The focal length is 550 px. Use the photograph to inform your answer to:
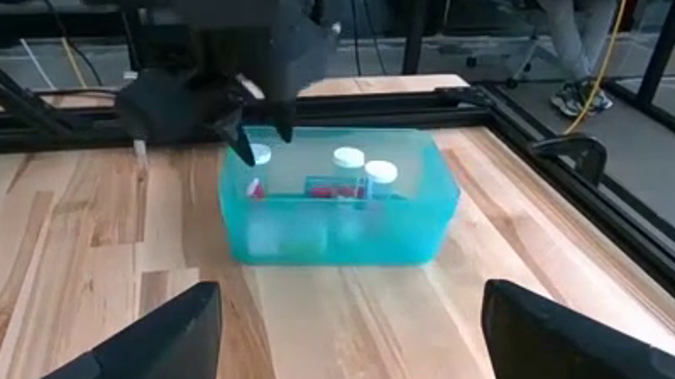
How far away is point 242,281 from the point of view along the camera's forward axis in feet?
1.340

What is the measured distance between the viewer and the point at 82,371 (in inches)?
2.58

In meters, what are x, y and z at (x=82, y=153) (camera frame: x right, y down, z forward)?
(-0.268, -0.038, 0.558)

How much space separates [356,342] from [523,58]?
345.9cm

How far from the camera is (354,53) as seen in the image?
334.3 centimetres

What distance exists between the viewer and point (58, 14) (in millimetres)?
825

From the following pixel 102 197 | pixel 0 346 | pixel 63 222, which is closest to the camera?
pixel 0 346

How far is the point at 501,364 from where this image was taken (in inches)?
3.79

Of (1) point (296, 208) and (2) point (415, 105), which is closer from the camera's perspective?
(1) point (296, 208)

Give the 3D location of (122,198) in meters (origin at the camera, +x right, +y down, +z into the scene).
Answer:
(-0.197, 0.009, 0.491)

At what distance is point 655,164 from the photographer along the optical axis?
8.250 ft

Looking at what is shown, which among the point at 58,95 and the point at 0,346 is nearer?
the point at 0,346

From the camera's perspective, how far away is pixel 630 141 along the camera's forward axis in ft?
8.897

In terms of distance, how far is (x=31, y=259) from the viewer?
41.0 cm

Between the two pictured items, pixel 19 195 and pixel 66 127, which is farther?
pixel 66 127

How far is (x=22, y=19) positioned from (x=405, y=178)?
68.6 cm

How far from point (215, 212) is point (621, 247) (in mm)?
353

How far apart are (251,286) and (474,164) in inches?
11.82

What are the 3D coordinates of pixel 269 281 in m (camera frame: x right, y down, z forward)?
(-0.052, 0.070, 0.411)

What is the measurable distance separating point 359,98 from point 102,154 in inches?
12.54

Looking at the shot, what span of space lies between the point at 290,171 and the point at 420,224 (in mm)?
134

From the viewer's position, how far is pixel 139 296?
1.263ft

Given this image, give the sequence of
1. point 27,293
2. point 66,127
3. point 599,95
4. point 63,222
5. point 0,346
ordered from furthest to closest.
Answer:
point 599,95 → point 66,127 → point 63,222 → point 27,293 → point 0,346
